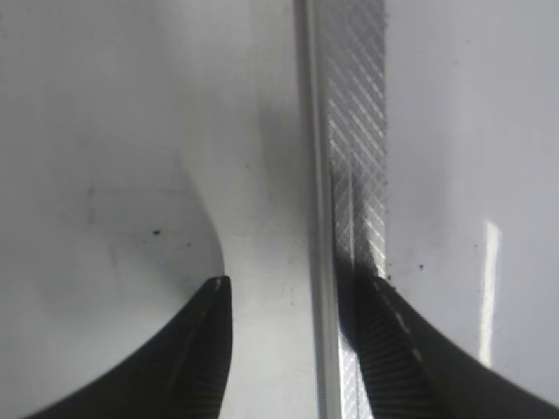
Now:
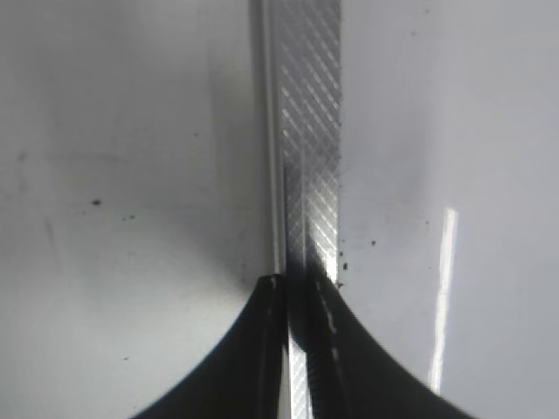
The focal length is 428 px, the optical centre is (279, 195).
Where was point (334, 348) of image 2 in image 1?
on the gripper
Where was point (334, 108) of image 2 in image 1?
[379, 137]
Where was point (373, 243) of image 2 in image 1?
[421, 267]
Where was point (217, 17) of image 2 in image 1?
[267, 56]
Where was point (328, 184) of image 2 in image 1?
[375, 210]
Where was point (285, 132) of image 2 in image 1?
[332, 161]
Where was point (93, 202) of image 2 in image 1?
[153, 233]
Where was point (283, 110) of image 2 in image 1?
[331, 141]
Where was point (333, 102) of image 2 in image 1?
[378, 131]
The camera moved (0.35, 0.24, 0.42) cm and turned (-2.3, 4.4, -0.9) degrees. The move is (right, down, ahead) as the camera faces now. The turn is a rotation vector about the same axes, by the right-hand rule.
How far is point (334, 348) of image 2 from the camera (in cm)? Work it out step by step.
In image 1: it moves with the camera, so can't triangulate
Estimated depth: about 8.1 cm
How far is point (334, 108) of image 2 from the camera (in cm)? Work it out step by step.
In image 1: (379, 137)
Lens distortion: small
Corrected for the turn = (379, 137) rotated by (2.3, -4.4, 0.9) degrees = (346, 122)
Shift in y = 122 - 108 = 14 px
Pixels from centre = 122 - 195 = -73 px
Depth = (focal length * move down - pixels from centre * move ahead) / shift = (428 * 0.24 - (-73) * 0.42) / 14 = (102.72 - (-30.66)) / 14 = 133.38 / 14 = 9.5 cm
